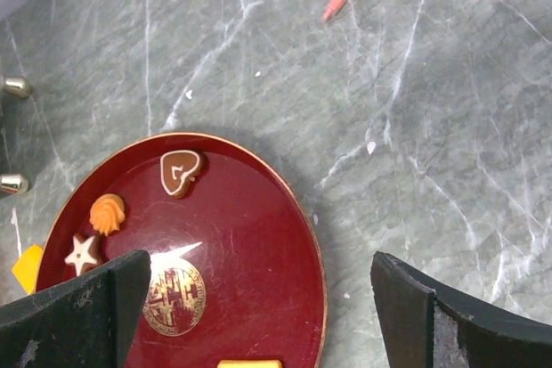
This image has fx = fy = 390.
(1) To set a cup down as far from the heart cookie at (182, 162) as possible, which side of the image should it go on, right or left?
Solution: Right
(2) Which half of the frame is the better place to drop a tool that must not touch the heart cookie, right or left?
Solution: Right
